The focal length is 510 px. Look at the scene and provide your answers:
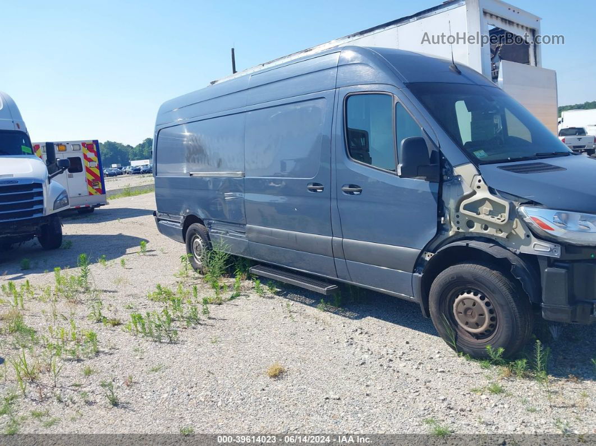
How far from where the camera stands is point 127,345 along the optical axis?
5.10 m

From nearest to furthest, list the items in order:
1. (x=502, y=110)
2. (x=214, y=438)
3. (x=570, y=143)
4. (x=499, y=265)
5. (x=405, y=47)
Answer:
(x=214, y=438) < (x=499, y=265) < (x=502, y=110) < (x=405, y=47) < (x=570, y=143)

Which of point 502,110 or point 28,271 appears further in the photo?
point 28,271

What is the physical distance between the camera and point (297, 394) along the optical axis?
3916 mm

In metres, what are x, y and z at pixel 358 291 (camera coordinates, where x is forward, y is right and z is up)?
(6.12, 0.73, -0.83)

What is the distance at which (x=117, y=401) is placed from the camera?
3.93 m

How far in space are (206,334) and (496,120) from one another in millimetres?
3600

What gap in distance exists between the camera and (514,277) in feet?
12.8

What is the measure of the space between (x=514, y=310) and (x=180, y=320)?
11.5ft

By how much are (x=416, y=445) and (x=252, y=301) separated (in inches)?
136

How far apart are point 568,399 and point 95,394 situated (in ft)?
11.7

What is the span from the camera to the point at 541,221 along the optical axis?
144 inches

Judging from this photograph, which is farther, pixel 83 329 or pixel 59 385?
pixel 83 329

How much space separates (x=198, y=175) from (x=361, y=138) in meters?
3.33

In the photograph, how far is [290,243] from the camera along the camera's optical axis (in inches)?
235

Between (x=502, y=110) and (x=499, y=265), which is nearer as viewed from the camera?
(x=499, y=265)

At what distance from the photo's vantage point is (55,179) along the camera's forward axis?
17500 mm

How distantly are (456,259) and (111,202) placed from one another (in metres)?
21.9

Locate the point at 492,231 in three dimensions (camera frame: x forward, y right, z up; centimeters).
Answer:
(395, 151, -7)

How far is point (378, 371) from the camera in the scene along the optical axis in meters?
4.22

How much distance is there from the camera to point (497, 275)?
393cm

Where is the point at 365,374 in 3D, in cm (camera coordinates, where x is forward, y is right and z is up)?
(419, 56, -125)

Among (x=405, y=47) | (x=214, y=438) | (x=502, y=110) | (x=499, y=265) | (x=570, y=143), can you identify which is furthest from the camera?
(x=570, y=143)
